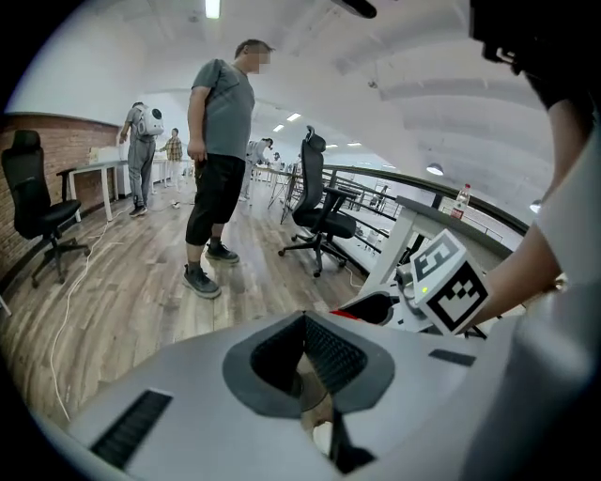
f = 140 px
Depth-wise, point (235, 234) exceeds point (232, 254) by 41.3 centimeters.
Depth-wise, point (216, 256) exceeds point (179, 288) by 33.1 centimeters.
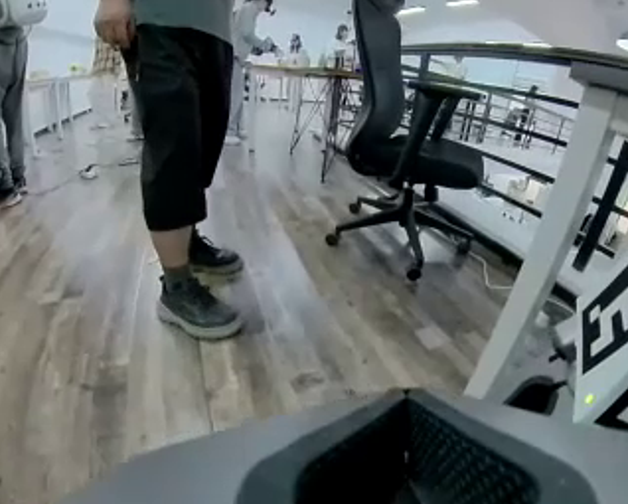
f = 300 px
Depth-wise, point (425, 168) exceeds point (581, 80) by 73.2 centimeters.
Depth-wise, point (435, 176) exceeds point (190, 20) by 35.6 centimeters.
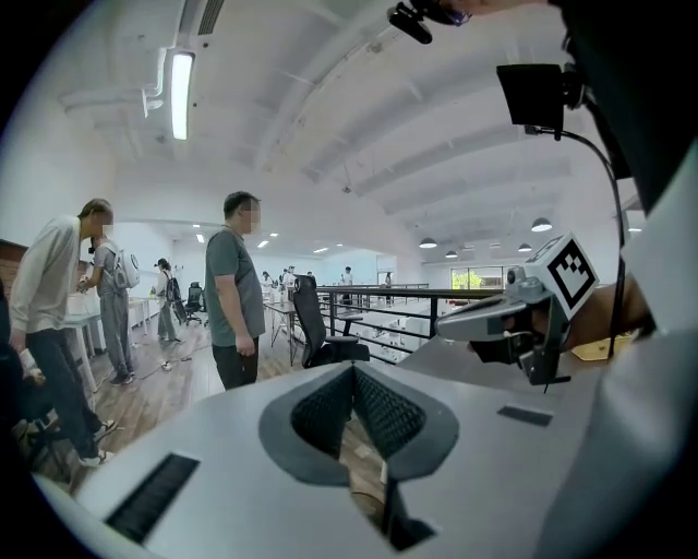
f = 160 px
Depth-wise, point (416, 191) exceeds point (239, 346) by 351.0 centimeters.
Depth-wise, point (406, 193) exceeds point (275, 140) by 215.9 centimeters.
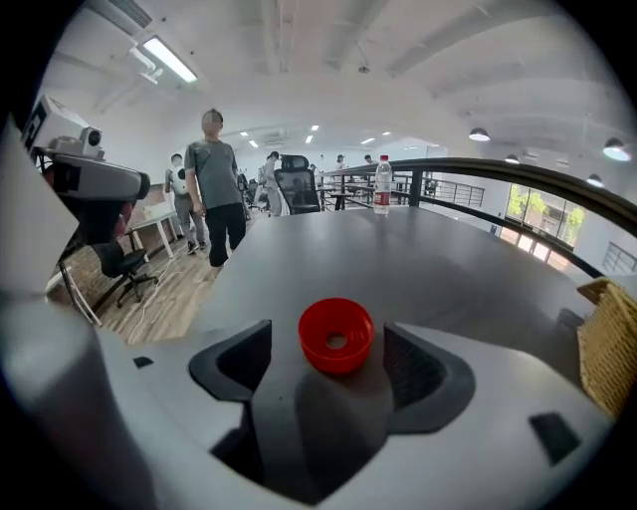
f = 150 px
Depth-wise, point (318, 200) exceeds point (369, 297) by 140.0 centimeters.
